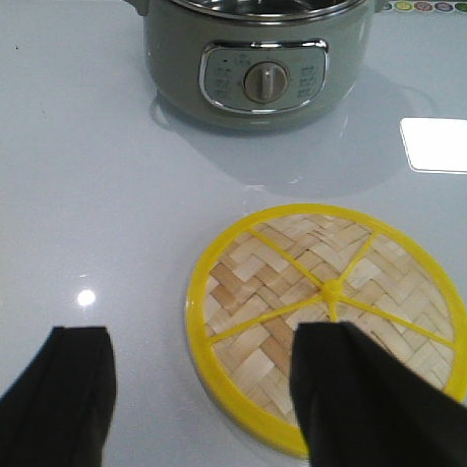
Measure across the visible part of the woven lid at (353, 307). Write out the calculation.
Physical span: about 21.9 cm
Opposite edges: (197, 365), (444, 274)
Span in the image = sqrt((444 - 197)^2 + (365 - 274)^2) = 263 px
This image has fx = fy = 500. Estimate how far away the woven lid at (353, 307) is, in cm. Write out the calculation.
Distance from the camera = focal length * physical span / span in the image = 500 * 21.9 / 263 = 41.6 cm
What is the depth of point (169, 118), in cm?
57.4
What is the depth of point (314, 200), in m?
0.50
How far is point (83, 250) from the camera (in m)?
0.46
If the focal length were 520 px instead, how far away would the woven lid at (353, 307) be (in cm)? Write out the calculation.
Distance from the camera = focal length * physical span / span in the image = 520 * 21.9 / 263 = 43.3 cm
